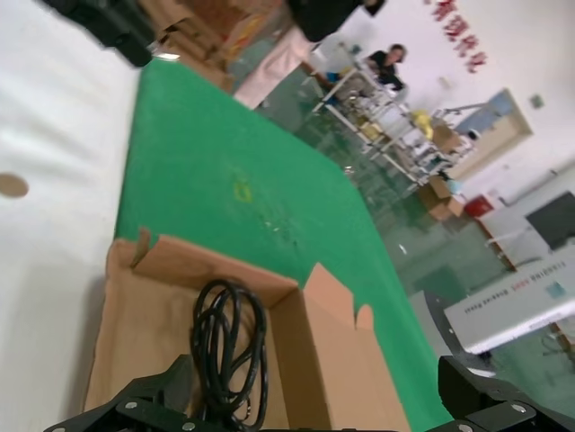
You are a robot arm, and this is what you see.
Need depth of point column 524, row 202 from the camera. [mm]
Depth: 6249 mm.
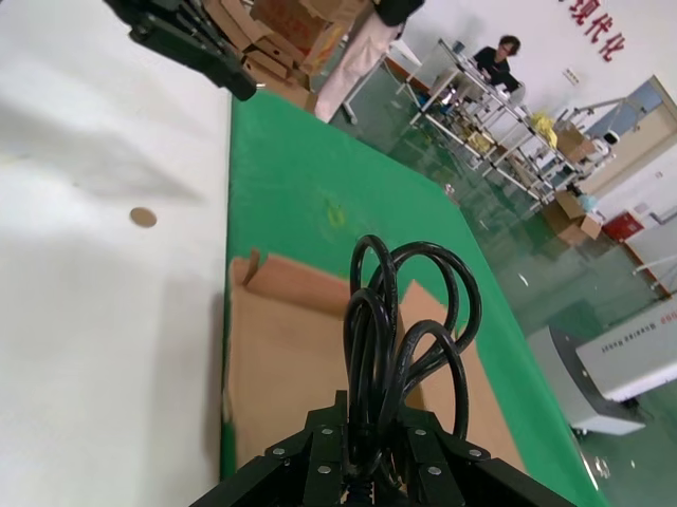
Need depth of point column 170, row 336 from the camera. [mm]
Depth: 357 mm.
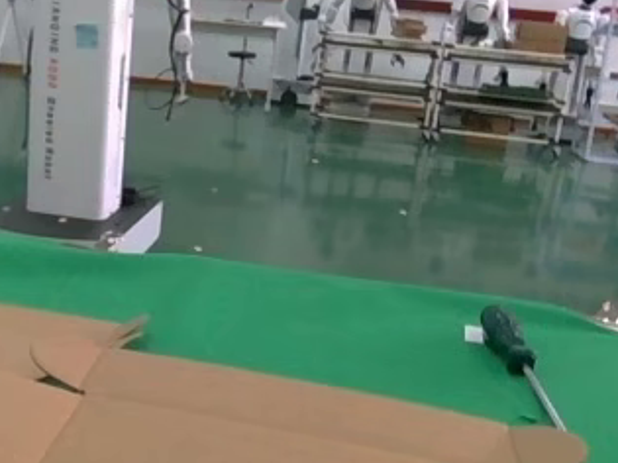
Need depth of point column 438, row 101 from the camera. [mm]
Depth: 6427 mm.
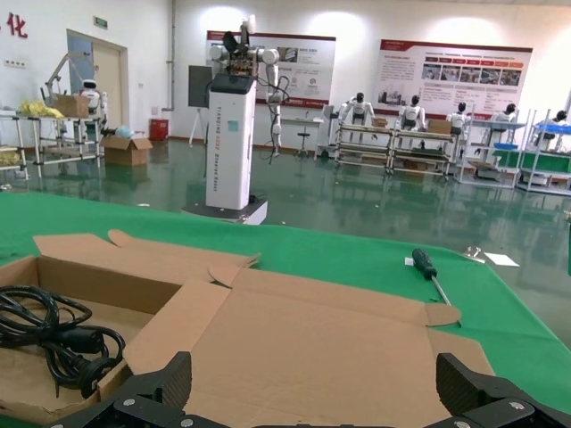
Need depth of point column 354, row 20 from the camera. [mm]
Depth: 6248 mm.
